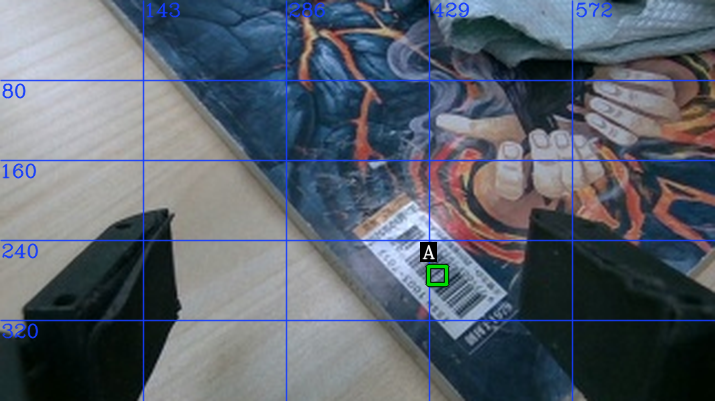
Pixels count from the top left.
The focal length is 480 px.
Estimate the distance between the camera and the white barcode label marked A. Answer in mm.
~128 millimeters
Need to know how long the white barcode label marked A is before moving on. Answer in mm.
~39 millimeters
